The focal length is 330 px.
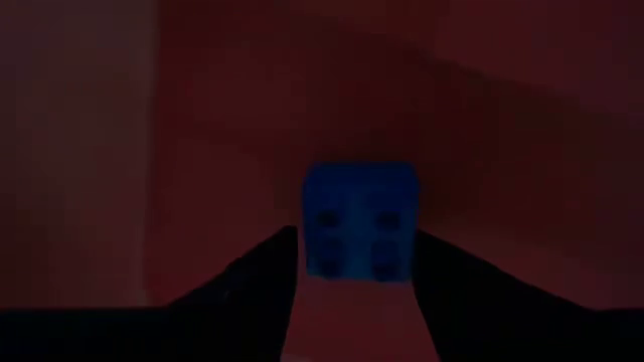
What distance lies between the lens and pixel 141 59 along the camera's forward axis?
0.105 metres

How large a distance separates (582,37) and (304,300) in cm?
12.8

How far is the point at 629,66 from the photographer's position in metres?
0.087

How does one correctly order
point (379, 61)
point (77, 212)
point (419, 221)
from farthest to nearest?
point (77, 212), point (419, 221), point (379, 61)

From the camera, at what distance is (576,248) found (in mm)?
110

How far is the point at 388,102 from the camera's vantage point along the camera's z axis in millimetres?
100

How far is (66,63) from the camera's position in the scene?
109 millimetres

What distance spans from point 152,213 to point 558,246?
0.494 feet

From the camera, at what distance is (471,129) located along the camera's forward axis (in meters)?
0.100

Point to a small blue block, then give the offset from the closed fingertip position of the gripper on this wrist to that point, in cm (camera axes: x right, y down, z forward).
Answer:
(361, 218), offset (0.0, -0.9, -1.7)

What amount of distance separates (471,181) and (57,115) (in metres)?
0.147

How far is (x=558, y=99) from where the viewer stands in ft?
0.304

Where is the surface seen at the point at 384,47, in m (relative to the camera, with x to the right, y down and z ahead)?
(0.017, -0.039, 0.093)

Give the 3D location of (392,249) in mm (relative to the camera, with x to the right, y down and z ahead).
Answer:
(19, 19, 95)

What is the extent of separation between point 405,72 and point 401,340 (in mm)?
109

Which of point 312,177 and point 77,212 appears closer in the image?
point 312,177

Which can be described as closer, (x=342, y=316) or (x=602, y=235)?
(x=602, y=235)

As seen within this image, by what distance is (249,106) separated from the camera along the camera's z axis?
0.106m
